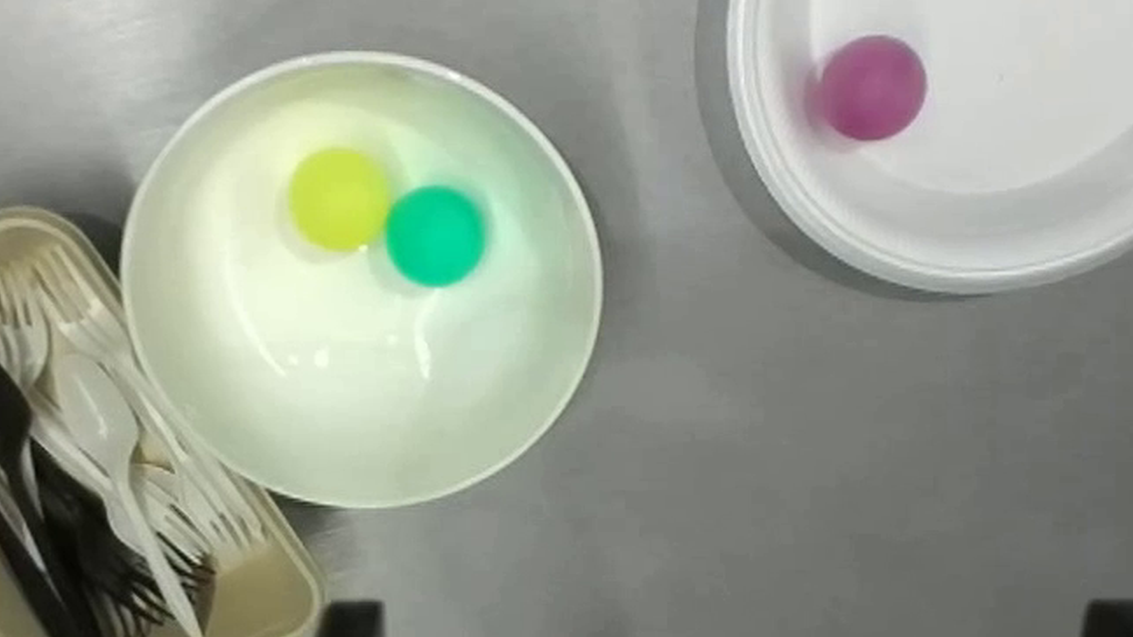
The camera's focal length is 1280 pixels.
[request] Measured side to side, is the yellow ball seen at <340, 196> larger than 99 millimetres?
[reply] nope
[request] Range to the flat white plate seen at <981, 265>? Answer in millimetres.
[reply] 536
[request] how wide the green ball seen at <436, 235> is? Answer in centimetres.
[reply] 4
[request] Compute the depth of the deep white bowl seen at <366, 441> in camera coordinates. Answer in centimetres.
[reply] 54
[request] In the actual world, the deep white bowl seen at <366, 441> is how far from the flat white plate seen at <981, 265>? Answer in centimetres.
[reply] 27
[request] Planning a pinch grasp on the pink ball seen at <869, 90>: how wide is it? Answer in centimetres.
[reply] 4
